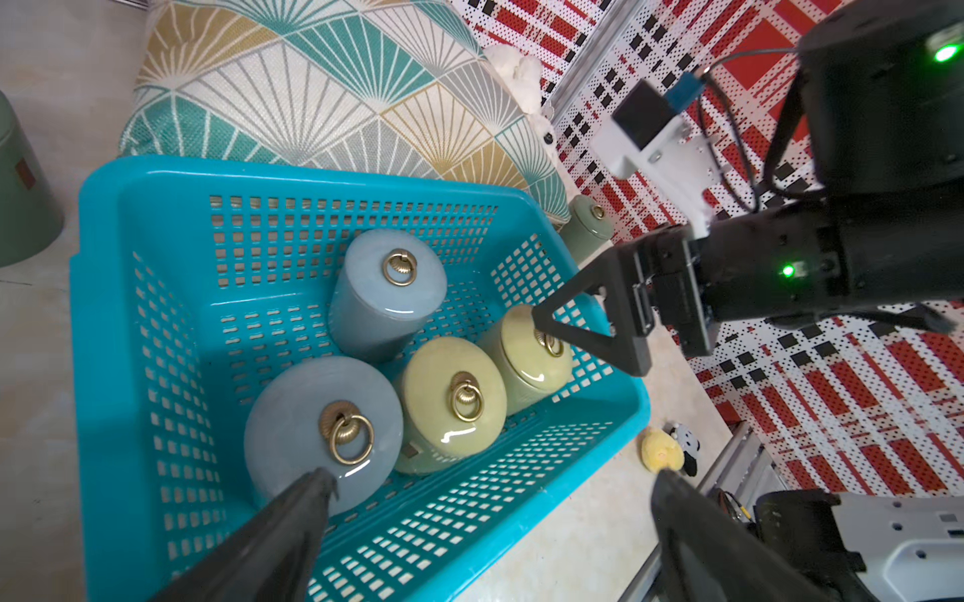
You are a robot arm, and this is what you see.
(1) Which would a lidar pulse from the camera bounce back from sooner: the green canister seen at (587, 231) or the blue-grey canister seen at (389, 289)?
Solution: the blue-grey canister
(2) If the blue-grey canister seen at (389, 289) were mistakenly moved to exactly where the green canister seen at (587, 231) is, would it shift to the left or right?
Solution: right
(3) If the arm drove the camera straight at either of the blue-grey canister seen at (389, 289) or the green canister seen at (587, 231) at the same speed, which would leave less time to stop before impact?
Solution: the blue-grey canister
(4) Asked to hand over the left-hand one of the two as seen in the picture, which would you give, the green canister seen at (587, 231) or the blue-grey canister seen at (389, 289)?
Solution: the blue-grey canister
